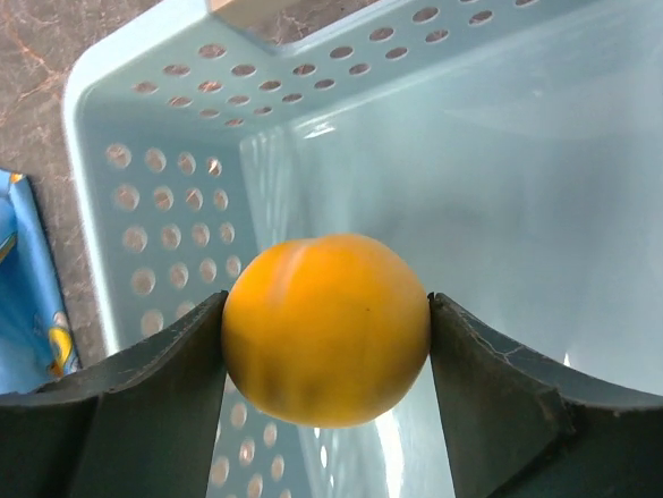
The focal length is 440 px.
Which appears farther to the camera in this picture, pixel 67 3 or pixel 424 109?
pixel 67 3

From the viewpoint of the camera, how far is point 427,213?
174 mm

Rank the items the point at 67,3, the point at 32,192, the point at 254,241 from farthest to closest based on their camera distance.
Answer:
the point at 32,192 → the point at 67,3 → the point at 254,241

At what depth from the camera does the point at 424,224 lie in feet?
0.573

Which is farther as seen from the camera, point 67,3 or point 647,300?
point 67,3

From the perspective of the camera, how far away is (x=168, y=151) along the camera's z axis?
6.65 inches

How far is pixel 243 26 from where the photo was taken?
0.125 m

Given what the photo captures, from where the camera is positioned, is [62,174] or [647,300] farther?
[62,174]

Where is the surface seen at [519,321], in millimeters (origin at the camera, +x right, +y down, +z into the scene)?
(69, 27, 162)

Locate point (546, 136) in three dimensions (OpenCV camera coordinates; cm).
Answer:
(7.6, -3.9, 15.4)

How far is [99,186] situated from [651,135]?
180mm

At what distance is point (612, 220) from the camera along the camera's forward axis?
0.147 m

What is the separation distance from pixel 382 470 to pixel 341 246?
11.8 cm

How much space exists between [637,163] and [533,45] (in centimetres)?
5.3

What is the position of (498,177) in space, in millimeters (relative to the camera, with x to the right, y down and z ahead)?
(61, -26, 162)

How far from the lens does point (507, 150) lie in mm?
160

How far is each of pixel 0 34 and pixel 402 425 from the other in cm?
34.4

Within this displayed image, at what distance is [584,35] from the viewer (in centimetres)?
14.6

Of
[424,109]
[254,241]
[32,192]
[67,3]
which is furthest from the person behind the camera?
[32,192]

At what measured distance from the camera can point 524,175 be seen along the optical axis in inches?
6.22

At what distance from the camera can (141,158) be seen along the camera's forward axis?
15.8 cm

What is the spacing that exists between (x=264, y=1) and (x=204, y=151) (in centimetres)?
8.2

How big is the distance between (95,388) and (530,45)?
0.165m
